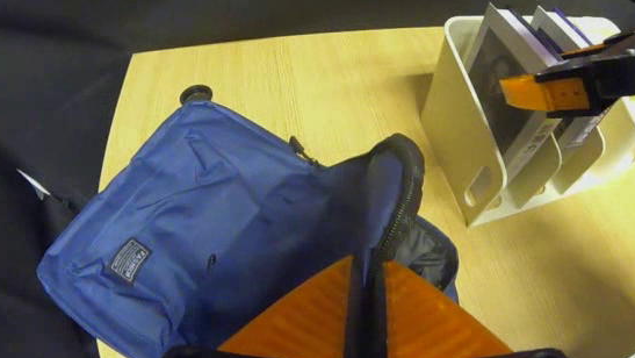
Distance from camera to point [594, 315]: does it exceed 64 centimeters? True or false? False.
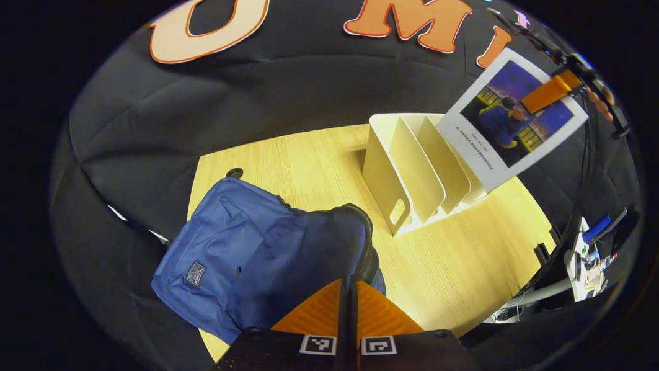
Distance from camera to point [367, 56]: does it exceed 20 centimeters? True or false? True.
